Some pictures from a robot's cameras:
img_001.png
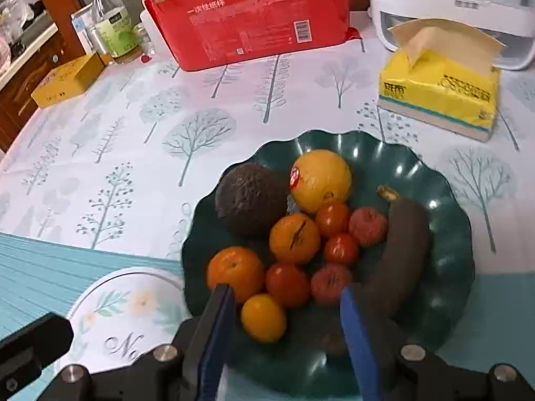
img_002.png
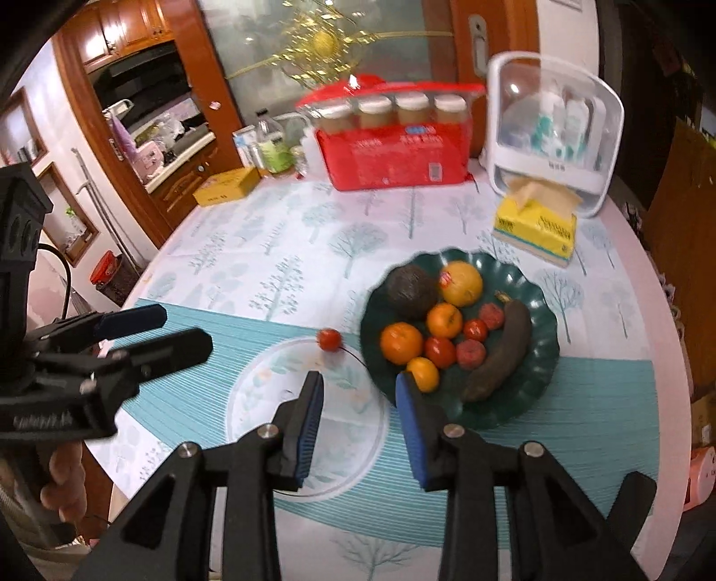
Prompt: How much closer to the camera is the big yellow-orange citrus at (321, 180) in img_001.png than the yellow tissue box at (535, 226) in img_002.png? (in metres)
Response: 0.071 m

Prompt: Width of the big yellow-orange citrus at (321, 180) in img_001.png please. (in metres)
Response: 0.052 m

